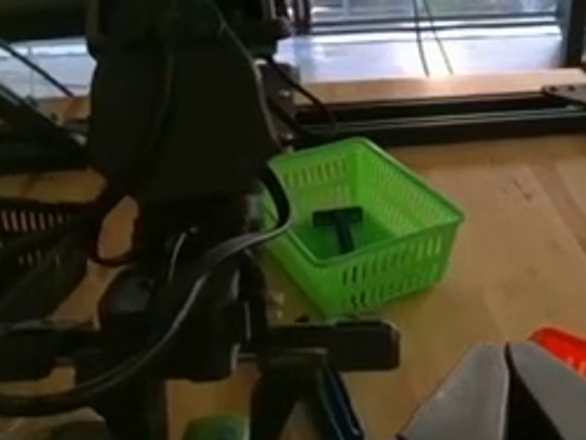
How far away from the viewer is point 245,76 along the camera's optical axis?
314 millimetres

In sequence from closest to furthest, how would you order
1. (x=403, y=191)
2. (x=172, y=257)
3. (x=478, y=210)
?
(x=172, y=257), (x=403, y=191), (x=478, y=210)

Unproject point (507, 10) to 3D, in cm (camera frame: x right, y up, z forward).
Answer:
(99.7, 97.6, 343.4)

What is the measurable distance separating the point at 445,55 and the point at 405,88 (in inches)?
96.98

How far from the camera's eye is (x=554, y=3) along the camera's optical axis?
3394 mm

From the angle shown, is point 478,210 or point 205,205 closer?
point 205,205

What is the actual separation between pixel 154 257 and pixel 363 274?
0.179 meters

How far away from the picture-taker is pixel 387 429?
16.21 inches

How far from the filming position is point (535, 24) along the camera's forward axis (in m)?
3.467

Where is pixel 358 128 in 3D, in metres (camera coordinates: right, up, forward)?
(0.067, 0.089, 0.739)

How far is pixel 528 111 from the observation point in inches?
29.20

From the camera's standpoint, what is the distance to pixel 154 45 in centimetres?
32.7

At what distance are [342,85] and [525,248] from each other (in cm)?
34.6

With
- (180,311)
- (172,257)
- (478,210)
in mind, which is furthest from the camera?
(478,210)

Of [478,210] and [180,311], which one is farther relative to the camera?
[478,210]

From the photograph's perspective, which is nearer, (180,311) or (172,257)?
(180,311)

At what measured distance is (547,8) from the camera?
3.411 m

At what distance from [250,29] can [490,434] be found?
0.977 feet

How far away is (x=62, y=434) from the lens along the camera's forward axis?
0.422 metres

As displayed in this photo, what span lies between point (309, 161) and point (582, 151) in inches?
11.05

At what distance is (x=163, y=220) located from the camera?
33.9 centimetres

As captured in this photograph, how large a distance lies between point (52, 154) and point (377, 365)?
472 mm

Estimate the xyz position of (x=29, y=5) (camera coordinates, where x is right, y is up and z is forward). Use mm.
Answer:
(-315, 263, 1016)
